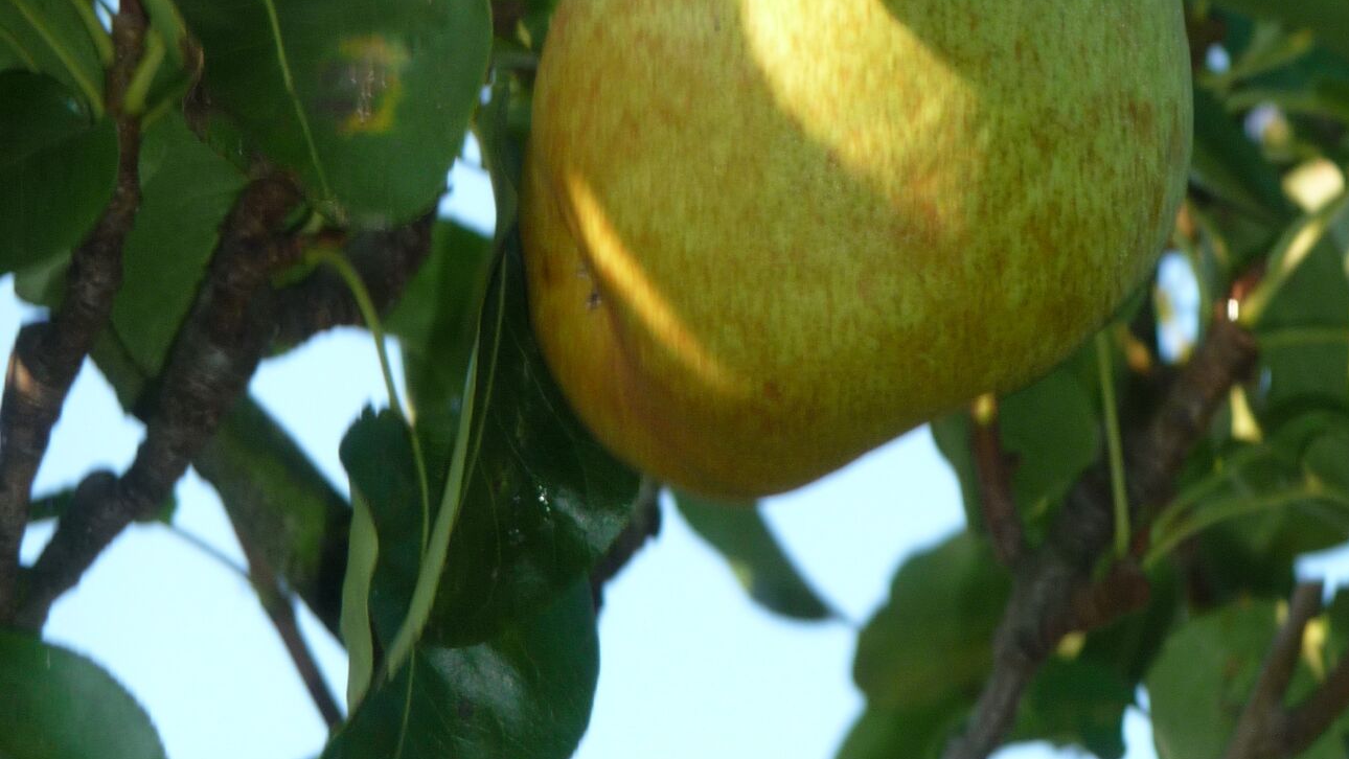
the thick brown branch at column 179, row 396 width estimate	0.4 inches
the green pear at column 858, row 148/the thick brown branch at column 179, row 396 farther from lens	the thick brown branch
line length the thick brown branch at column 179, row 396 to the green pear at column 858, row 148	4.6 inches
